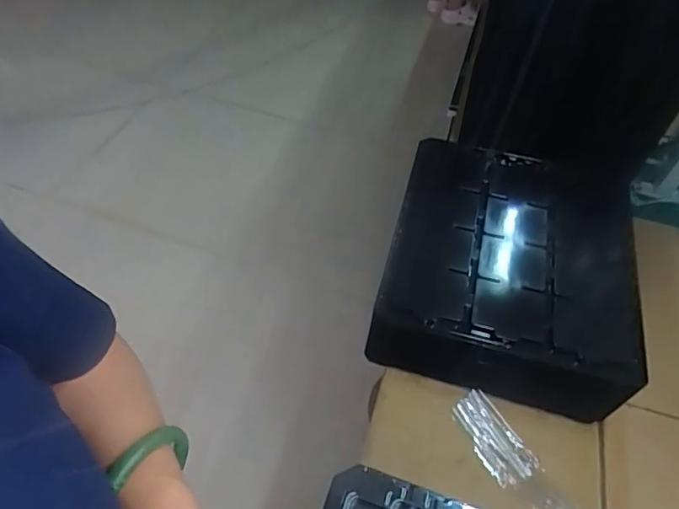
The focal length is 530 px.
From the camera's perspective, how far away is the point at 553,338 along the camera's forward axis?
25.89 inches

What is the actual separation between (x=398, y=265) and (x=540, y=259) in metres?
0.194

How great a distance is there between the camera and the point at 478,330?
666 mm

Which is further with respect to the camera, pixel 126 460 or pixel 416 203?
pixel 416 203

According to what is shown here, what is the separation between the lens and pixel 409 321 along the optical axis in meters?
0.670

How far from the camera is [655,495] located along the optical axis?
69.4cm

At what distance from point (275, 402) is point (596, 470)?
0.488 m

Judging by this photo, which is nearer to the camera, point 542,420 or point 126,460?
point 126,460

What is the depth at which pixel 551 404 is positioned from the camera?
69.7 cm

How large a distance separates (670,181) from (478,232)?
456mm

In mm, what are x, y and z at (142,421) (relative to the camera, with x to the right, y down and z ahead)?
(-136, 115, 364)

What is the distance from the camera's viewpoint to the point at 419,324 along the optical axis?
667 mm

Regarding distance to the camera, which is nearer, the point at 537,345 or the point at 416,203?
the point at 537,345

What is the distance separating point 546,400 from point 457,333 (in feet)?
0.523

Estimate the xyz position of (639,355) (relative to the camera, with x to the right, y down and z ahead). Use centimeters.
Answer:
(35.2, 11.8, 61.9)

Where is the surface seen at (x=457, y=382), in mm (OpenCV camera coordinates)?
(163, 176, 727)

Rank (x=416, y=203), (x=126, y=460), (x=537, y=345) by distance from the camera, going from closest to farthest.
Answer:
(x=126, y=460)
(x=537, y=345)
(x=416, y=203)

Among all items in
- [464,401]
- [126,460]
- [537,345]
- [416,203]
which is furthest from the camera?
[416,203]

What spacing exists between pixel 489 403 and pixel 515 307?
0.479ft

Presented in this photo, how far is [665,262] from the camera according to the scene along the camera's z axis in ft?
2.752

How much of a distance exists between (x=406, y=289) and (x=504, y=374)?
0.547 ft

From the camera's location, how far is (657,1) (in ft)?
2.420

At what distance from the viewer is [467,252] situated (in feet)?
2.411
